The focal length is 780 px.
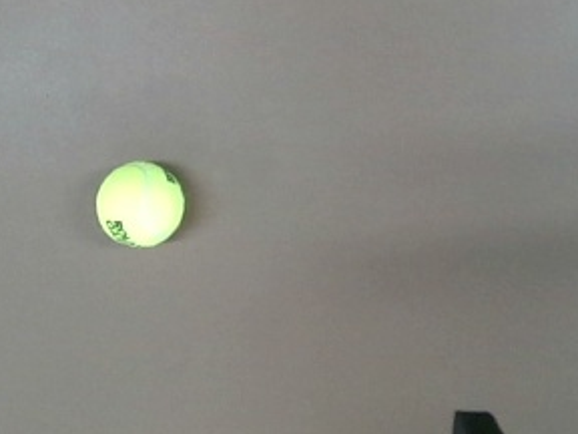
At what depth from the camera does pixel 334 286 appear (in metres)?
0.664

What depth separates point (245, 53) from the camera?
631 millimetres

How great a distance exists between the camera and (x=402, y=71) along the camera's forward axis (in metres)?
0.636

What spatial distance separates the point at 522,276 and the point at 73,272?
14.93 inches

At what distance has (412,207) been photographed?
2.146 ft

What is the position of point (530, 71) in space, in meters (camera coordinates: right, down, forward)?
(0.199, -0.120, 0.638)

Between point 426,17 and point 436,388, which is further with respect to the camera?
point 436,388

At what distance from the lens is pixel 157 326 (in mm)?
666

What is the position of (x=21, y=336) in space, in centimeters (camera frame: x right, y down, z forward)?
(-22.8, 10.1, 66.5)

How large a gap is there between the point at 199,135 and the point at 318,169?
0.102m

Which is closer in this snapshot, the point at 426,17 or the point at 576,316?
the point at 426,17

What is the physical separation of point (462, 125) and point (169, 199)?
248mm

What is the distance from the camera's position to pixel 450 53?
0.634 meters

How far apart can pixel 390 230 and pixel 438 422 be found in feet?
0.569

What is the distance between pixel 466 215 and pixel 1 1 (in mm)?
424

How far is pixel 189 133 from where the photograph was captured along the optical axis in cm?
64.1

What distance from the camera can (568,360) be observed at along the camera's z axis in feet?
2.222

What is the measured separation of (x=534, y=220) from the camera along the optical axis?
2.157 feet

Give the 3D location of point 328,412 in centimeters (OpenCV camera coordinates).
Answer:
(3.3, 16.7, 68.1)

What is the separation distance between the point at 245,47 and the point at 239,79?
0.027 m
